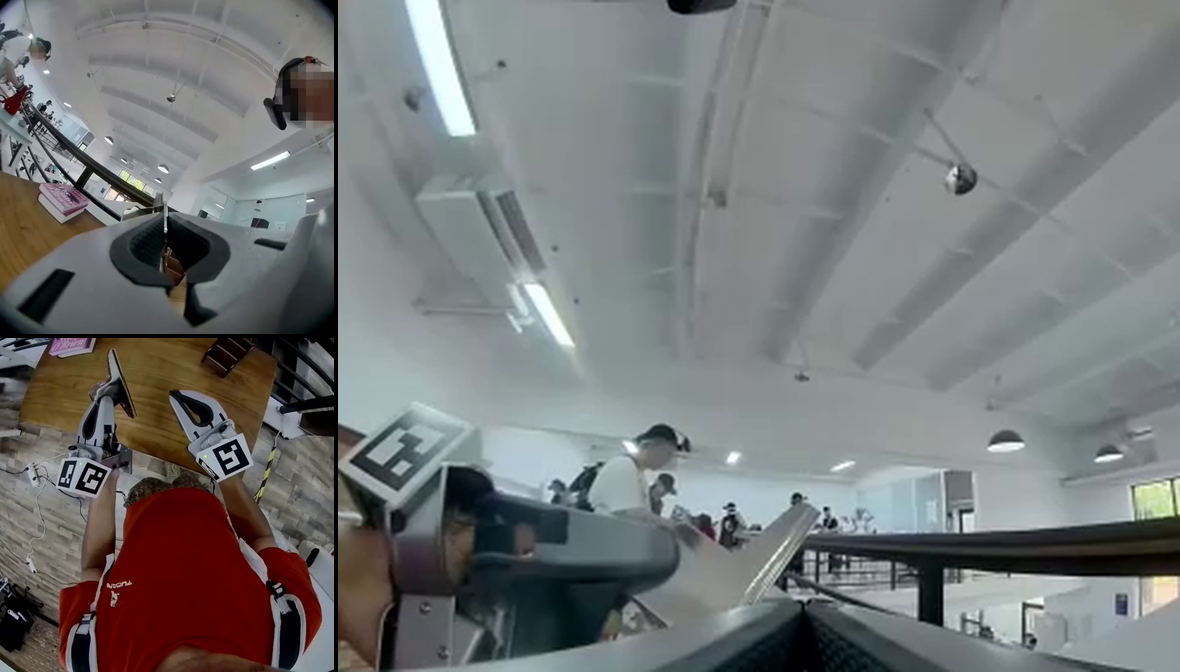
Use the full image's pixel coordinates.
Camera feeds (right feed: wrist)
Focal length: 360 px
Can you tell how far the surface at (x=954, y=168) is from the camera? around 1.87 m
I'd like the distance from the camera to the surface at (x=923, y=295). around 4.05 m
what depth is the surface at (x=1039, y=588) at around 4.57 m
Distance from camera to the surface at (x=894, y=371): does it exceed 2 m? Reply YES or NO. YES
how far the surface at (x=923, y=295) from the surface at (x=1039, y=588) around 6.33 m
Can you tell if the surface at (x=1004, y=475) is closer to the camera than the surface at (x=557, y=204)? Reply YES or NO. NO
Measure the surface at (x=1004, y=475) to the surface at (x=954, y=168), straight line. around 5.76 m
